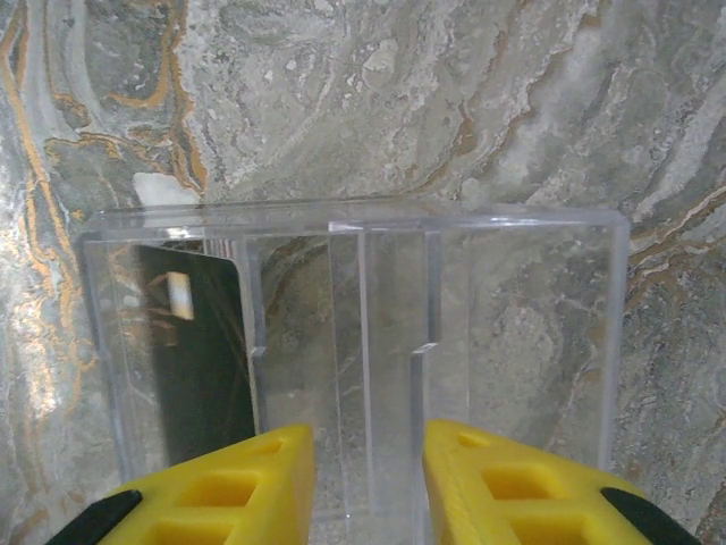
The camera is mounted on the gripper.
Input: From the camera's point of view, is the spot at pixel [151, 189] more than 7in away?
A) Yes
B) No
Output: B) No
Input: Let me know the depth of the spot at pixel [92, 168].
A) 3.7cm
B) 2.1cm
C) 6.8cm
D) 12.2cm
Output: D) 12.2cm
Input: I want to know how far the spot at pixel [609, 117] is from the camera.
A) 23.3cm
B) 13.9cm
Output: B) 13.9cm
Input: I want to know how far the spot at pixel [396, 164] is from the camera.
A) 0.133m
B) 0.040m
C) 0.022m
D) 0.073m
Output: A) 0.133m
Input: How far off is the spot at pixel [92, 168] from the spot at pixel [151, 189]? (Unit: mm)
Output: 16mm.
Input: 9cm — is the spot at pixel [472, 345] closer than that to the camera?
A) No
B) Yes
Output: A) No
